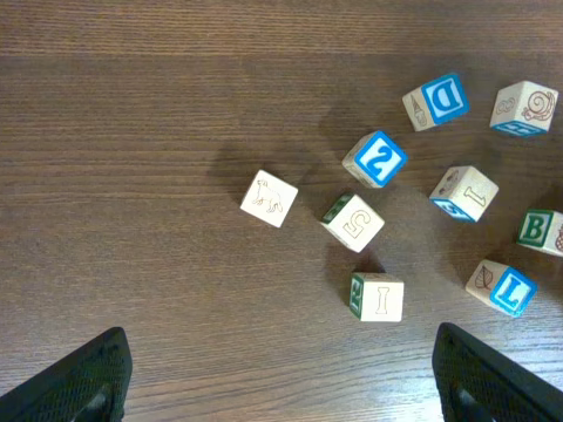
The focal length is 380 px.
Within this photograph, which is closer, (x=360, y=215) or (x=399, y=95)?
(x=360, y=215)

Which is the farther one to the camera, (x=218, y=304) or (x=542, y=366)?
(x=542, y=366)

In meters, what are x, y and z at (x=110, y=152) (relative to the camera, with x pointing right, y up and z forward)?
(-0.124, 0.042, 0.277)

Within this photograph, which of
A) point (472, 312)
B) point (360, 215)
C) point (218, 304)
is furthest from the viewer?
point (472, 312)

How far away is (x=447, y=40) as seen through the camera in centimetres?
30.3

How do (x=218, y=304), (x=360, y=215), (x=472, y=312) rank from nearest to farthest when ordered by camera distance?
(x=360, y=215)
(x=218, y=304)
(x=472, y=312)

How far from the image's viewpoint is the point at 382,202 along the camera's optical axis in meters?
0.303

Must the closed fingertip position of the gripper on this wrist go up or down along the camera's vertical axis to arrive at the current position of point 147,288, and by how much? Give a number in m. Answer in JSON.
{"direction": "down", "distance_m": 0.024}

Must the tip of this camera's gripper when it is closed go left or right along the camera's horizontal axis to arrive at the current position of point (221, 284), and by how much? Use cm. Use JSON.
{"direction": "left", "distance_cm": 4.6}

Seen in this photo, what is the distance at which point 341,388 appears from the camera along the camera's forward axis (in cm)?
30.6

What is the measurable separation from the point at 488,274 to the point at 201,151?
0.244m

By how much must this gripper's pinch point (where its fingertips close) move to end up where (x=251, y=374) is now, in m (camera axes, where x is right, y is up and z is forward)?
(-0.023, -0.094, 0.201)

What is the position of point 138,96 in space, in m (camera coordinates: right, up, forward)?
(-0.104, 0.083, 0.278)

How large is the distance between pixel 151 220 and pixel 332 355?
0.577 feet

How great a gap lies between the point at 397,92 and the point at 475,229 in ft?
0.427

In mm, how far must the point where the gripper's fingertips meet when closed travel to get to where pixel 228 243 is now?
199

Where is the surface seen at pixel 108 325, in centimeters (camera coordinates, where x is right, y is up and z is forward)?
(-12.9, -8.5, 28.2)

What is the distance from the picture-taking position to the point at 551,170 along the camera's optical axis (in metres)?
0.319

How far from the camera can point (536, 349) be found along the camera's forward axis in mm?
325

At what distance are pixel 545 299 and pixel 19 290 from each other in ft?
1.384

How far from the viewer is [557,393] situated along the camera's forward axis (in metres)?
0.061

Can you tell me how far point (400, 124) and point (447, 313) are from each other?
0.160m

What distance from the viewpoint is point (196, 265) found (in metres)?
0.288

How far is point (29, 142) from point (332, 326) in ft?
0.863

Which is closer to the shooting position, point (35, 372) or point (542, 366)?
point (35, 372)

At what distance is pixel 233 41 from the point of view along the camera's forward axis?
28.4cm

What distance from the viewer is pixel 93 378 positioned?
0.253ft
